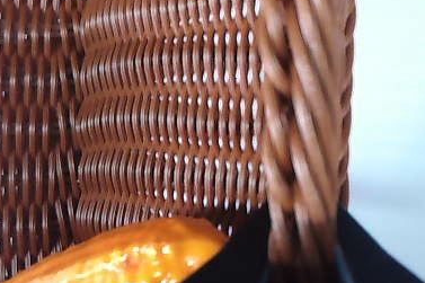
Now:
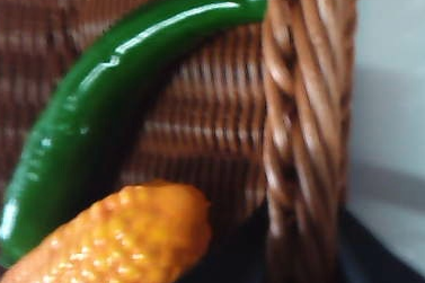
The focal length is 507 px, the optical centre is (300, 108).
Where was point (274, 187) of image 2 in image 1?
moved
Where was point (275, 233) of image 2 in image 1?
on the gripper
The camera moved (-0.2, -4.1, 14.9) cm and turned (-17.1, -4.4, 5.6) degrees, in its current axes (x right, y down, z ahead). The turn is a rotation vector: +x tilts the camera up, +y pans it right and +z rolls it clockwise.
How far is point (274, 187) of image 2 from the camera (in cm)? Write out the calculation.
Match in image 1: it moved, so can't triangulate
Depth ≈ 10.1 cm
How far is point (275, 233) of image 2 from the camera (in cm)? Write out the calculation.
Match in image 1: it moves with the camera, so can't triangulate
Depth ≈ 10.2 cm
